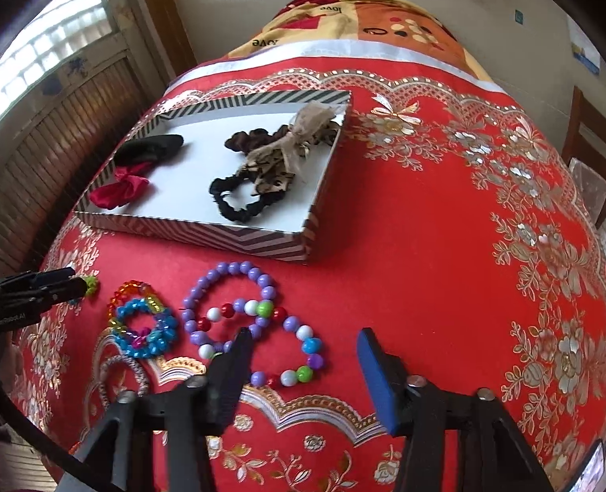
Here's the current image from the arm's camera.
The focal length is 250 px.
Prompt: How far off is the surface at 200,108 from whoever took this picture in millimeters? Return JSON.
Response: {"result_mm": 317}

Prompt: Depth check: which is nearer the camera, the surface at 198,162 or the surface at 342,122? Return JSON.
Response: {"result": "surface at 342,122"}

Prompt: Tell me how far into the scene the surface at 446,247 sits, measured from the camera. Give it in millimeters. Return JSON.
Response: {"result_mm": 163}

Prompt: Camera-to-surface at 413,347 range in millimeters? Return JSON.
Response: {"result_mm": 128}

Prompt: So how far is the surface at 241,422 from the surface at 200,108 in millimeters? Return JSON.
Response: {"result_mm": 399}

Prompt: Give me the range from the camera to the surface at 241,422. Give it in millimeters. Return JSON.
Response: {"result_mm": 116}

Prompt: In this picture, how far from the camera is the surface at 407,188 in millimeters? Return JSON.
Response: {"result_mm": 200}

